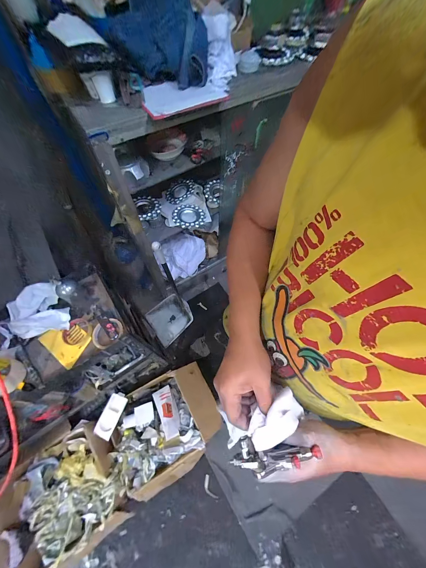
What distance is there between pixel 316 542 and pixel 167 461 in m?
0.818

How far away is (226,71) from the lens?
63.7 centimetres

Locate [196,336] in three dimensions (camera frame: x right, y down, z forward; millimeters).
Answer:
(-105, 334, 1341)

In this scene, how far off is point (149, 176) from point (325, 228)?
0.745 m

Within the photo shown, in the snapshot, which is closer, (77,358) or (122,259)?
(77,358)

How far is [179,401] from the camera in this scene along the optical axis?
3.405ft

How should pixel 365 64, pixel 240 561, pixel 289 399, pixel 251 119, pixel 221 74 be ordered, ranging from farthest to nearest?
pixel 240 561
pixel 251 119
pixel 221 74
pixel 289 399
pixel 365 64

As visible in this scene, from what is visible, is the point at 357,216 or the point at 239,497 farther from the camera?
the point at 239,497

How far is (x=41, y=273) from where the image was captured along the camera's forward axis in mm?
1010

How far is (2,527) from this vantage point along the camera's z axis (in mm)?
812

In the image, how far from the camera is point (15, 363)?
0.623 meters

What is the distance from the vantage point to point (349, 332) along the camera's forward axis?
8.71 inches

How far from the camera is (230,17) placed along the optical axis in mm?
670

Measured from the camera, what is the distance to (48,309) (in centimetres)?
68.6

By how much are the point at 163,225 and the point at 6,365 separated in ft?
2.481

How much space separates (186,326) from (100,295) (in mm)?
684

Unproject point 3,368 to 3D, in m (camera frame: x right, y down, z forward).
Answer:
(-0.603, 0.244, 0.607)

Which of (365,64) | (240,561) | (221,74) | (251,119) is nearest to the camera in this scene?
(365,64)

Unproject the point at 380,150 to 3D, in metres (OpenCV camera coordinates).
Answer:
(0.121, -0.097, 0.153)

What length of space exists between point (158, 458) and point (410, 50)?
1250 mm

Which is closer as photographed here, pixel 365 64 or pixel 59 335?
pixel 365 64

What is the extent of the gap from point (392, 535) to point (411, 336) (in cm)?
153.2

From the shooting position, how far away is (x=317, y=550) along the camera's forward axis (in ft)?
3.193
